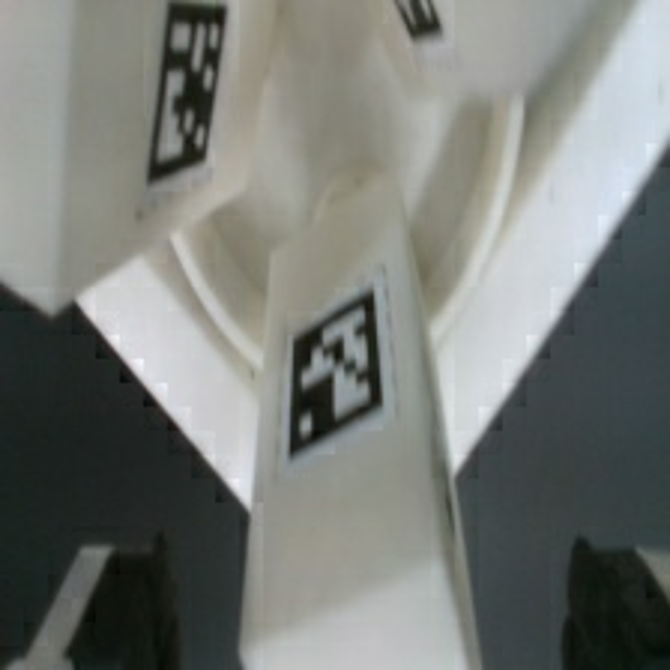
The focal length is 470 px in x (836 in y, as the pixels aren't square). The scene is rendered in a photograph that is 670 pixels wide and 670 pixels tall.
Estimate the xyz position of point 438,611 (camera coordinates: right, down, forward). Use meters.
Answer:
(0.016, 0.025, 0.075)

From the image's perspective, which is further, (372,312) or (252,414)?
(252,414)

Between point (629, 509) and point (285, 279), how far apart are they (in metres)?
0.144

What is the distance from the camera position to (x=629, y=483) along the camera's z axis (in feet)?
0.581

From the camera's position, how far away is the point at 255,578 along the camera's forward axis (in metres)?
0.085

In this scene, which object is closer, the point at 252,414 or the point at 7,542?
the point at 252,414

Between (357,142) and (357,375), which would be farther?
(357,142)

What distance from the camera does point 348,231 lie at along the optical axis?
0.392 feet

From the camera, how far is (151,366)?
14.5cm

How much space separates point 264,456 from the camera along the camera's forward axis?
97 mm

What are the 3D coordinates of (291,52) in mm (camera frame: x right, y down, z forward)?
(-14, -46, 140)

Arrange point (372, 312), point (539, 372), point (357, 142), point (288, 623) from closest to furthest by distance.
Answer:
point (288, 623)
point (372, 312)
point (357, 142)
point (539, 372)

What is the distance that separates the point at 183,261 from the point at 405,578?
9.0cm

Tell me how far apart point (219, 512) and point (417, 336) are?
0.408 feet

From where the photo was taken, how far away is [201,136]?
0.104 meters

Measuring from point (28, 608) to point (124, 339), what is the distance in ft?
0.413

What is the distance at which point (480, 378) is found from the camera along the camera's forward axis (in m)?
0.138

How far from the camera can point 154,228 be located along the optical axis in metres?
0.096

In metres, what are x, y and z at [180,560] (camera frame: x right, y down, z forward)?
(-0.067, 0.055, 0.200)

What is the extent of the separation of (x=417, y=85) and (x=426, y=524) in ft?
0.289

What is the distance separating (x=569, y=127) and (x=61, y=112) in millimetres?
114

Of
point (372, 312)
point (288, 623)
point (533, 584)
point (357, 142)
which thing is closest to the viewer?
point (288, 623)

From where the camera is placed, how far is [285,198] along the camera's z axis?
0.495ft
